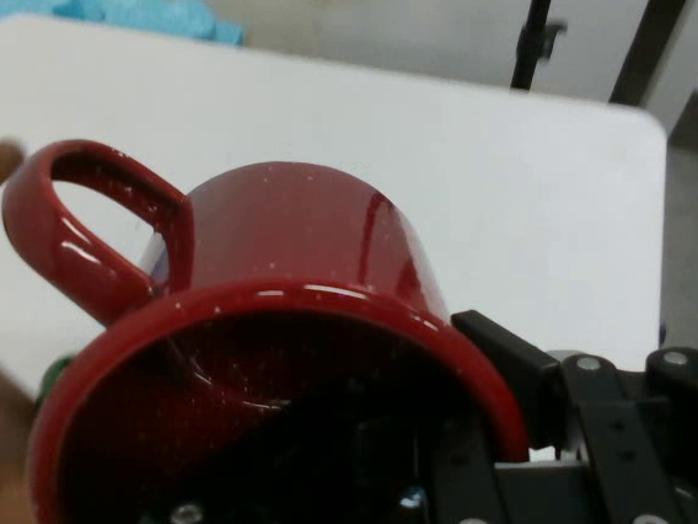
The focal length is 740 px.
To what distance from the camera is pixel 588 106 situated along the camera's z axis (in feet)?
2.046

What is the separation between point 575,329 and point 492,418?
1.298 feet

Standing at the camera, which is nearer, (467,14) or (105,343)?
(105,343)

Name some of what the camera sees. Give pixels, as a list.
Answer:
- glossy red mug (294, 335)

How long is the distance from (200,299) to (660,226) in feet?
1.649

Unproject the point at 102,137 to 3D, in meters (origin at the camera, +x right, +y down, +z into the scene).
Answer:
(-0.203, -0.103, 0.611)

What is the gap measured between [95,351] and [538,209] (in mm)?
480

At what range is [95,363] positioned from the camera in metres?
0.124

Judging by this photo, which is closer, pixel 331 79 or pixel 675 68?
pixel 331 79

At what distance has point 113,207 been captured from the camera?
571mm

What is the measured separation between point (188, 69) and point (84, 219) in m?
0.176

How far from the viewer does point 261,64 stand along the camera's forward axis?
65.9 centimetres

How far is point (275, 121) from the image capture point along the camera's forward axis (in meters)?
0.620

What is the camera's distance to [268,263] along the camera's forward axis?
0.131 meters

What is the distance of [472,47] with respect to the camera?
1141 mm

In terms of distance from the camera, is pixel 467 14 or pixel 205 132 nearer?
pixel 205 132

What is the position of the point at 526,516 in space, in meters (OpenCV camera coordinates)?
(0.025, 0.036, 0.107)

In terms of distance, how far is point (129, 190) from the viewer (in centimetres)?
18.3
